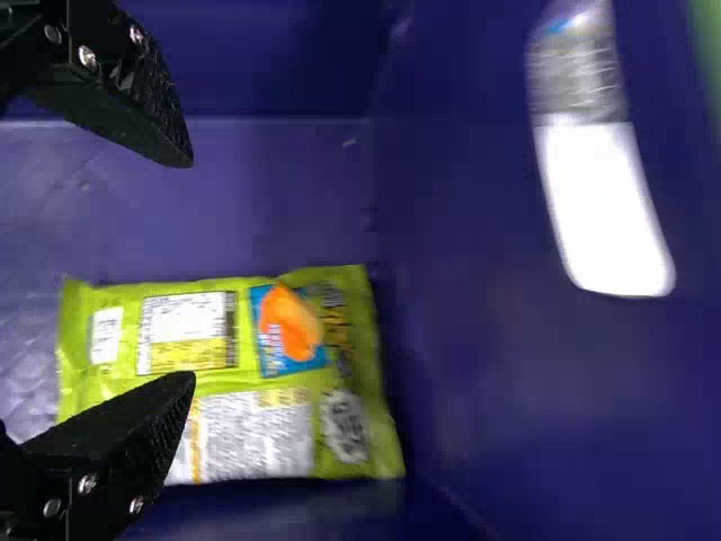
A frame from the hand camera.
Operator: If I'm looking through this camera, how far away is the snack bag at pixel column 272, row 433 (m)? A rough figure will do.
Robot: around 0.29 meters
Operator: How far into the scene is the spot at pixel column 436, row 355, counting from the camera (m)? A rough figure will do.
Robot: around 0.27 meters
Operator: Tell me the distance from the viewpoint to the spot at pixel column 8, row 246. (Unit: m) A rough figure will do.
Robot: around 0.35 meters
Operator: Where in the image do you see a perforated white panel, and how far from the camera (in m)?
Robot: perforated white panel not visible
